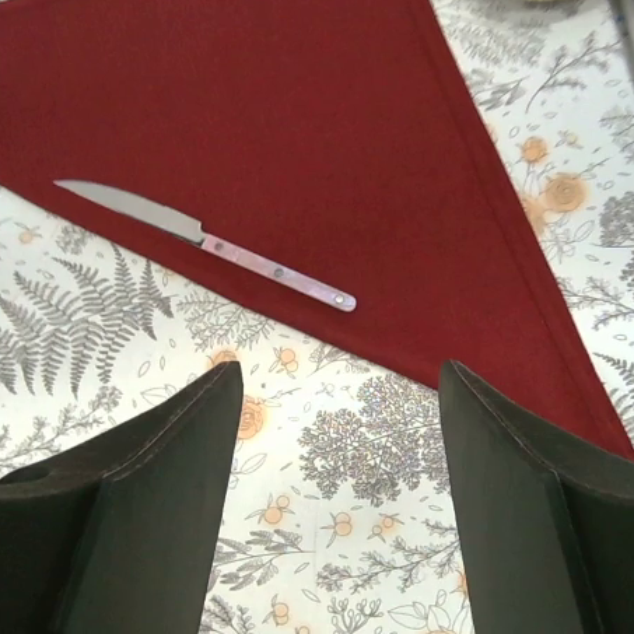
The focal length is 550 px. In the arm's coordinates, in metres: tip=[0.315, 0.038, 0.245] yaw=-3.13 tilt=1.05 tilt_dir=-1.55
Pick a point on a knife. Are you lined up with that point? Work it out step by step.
Knife: at (121, 200)
Going straight down, the gripper lands at: (347, 392)
Gap right in the picture ≈ -0.163 m
Gap up in the picture ≈ 0.137 m
Picture right, in the arm's axes = (cos(yaw), sin(yaw)) = (cos(-3.13), sin(-3.13)) = (-1.000, -0.012)
Picture up, in the arm's axes = (-sin(yaw), cos(yaw)) = (0.012, -1.000)
Move = gap right × picture right + gap up × picture up = -0.163 × (-1.000, -0.012) + 0.137 × (0.012, -1.000) = (0.165, -0.135) m
Goal = tip + move = (0.315, 0.038) + (0.165, -0.135) = (0.480, -0.097) m
Distance to move = √(0.165² + (-0.135)²) = 0.213 m
Lined up (within 0.02 m)? 0.213 ≥ 0.02, so no
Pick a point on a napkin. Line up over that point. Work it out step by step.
Napkin: at (289, 102)
Going straight down, the gripper lands at: (347, 392)
Gap right in the picture ≈ -0.044 m
Gap up in the picture ≈ 0.213 m
Picture right, in the arm's axes = (cos(yaw), sin(yaw)) = (cos(-3.13), sin(-3.13)) = (-1.000, -0.012)
Picture up, in the arm's axes = (-sin(yaw), cos(yaw)) = (0.012, -1.000)
Move = gap right × picture right + gap up × picture up = -0.044 × (-1.000, -0.012) + 0.213 × (0.012, -1.000) = (0.047, -0.212) m
Goal = tip + move = (0.315, 0.038) + (0.047, -0.212) = (0.362, -0.174) m
Distance to move = √(0.047² + (-0.212)²) = 0.217 m
Lined up already (within 0.02 m)? 0.217 ≥ 0.02, so no
